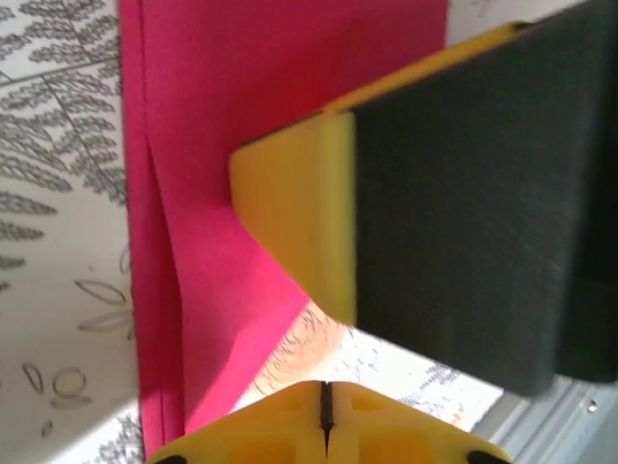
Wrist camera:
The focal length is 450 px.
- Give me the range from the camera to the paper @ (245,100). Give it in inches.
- approximately 3.9 inches
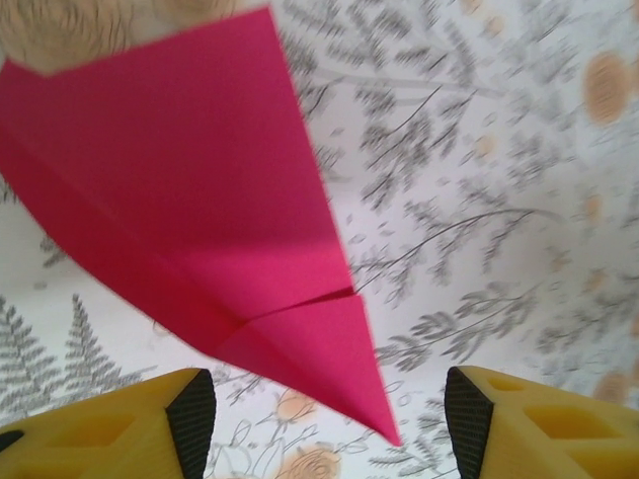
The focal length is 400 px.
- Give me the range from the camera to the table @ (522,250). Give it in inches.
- approximately 8.3 inches
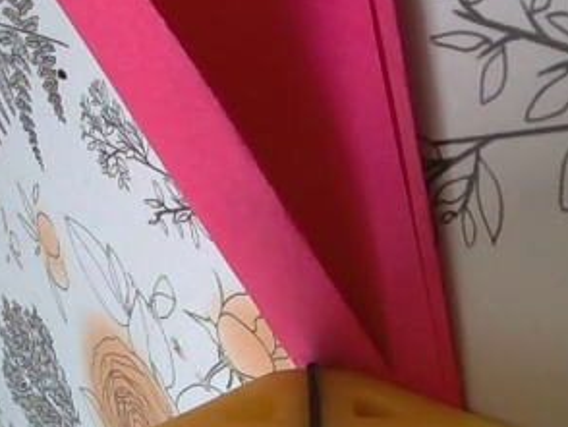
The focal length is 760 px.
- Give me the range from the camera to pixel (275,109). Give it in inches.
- approximately 3.1 inches
